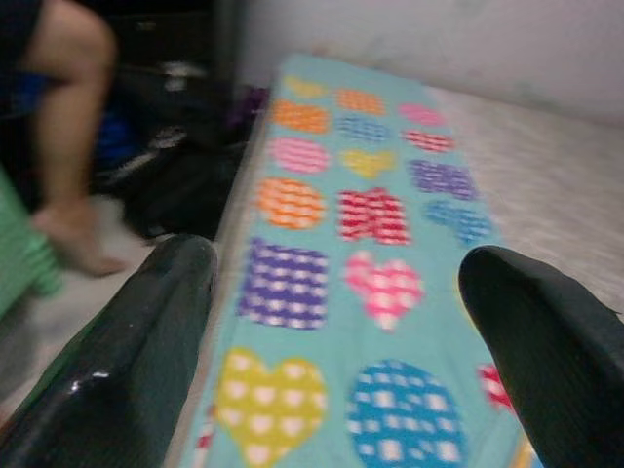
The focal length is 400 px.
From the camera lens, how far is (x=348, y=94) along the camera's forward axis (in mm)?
1072

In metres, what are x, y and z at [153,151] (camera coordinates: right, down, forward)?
(-0.445, -0.228, 1.093)

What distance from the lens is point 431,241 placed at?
2.137 ft

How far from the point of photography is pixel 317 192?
2.275 ft

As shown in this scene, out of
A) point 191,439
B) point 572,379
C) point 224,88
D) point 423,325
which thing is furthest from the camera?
point 224,88

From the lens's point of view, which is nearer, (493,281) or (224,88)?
(493,281)

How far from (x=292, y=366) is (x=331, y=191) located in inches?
13.95

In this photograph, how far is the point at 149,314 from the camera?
0.065 m

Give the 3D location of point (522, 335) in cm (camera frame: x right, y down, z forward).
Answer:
(4.1, 2.0, 7.8)

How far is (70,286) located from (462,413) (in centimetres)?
86.7

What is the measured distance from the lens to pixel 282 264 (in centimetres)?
54.3

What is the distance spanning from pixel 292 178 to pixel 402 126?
41.9 centimetres

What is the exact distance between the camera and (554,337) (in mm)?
68

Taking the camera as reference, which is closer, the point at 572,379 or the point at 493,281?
the point at 572,379

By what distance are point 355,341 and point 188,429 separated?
8.01 inches

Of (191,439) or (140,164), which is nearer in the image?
(191,439)

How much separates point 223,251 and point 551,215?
0.668 meters

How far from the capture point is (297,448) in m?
0.371

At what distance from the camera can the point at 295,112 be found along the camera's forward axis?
0.909 meters

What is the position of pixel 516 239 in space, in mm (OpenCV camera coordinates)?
(368, 9, 721)

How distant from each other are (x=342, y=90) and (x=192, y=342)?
3.553 ft

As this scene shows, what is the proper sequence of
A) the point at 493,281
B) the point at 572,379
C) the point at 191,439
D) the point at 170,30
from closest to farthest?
1. the point at 572,379
2. the point at 493,281
3. the point at 191,439
4. the point at 170,30

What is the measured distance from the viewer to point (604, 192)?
0.955 meters
